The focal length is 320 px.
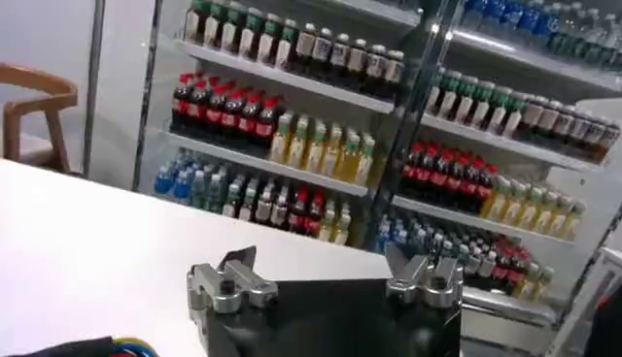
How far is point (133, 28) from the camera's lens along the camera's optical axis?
5.664ft

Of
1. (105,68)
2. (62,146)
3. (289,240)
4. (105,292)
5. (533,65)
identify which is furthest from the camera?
(105,68)

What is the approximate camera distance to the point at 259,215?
139.6 centimetres

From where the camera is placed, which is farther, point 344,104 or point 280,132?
point 344,104

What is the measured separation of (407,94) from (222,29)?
2.468 ft

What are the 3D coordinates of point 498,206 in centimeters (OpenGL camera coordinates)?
(80.2, -9.3, -139.9)

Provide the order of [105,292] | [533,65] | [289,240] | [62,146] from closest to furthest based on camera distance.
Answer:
[105,292], [289,240], [533,65], [62,146]

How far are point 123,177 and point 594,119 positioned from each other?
2.452m

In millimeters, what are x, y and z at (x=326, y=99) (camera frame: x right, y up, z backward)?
(57, 430, -1620)

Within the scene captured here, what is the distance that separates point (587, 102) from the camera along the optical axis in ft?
5.292

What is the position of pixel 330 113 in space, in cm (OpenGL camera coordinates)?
(8.2, 36.4, -163.3)

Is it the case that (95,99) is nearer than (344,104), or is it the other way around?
(344,104)

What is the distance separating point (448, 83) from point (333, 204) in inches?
27.86

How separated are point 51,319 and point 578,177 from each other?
2181mm

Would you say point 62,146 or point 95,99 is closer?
point 62,146

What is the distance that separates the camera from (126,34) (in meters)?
1.736

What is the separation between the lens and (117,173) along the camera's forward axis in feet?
6.488

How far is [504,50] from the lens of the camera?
124.9 centimetres

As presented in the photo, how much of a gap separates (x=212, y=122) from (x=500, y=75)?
133.7 centimetres

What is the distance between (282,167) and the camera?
1.310 metres

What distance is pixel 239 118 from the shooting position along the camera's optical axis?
4.279ft

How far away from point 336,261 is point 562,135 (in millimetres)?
1303

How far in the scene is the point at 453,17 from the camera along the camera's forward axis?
1087 millimetres
